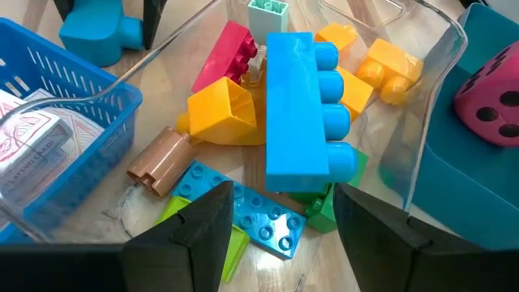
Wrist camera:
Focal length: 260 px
Query: Copying the photo's arrangement of the green brick at column 240, row 239 and the yellow brick at column 339, row 35 onto a shelf, which side would the yellow brick at column 339, row 35 occupy, right or left? Answer in JSON.
Result: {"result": "right"}
Query: Scanning the photo from left to right, which object comes up first: the red die at column 487, row 96 or the long blue brick at column 310, row 161? Answer in JSON.
Result: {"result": "the long blue brick"}
Query: Suppose the green brick at column 240, row 239 and the red die at column 487, row 96 were aligned directly in front of the lens, one behind the other. Which would hide the other, the red die at column 487, row 96 or the green brick at column 240, row 239? Answer in JSON.
Result: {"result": "the green brick"}
Query: A gripper starting at the camera moves straight at a fixed speed. Which of the green brick at column 240, row 239 or the red die at column 487, row 96 takes less time to reach? Answer in JSON.
Result: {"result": "the green brick"}
Query: If the photo were rotated 90 degrees clockwise, which would be further right: the long blue brick at column 310, row 161 or the yellow brick at column 339, row 35? Answer in JSON.
Result: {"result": "the yellow brick"}
Query: From the camera's view, the space between the yellow brick at column 339, row 35 and the red die at column 487, row 96 lies on which side of the yellow brick at column 339, row 35, right or left? Answer in JSON.
Result: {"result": "right"}
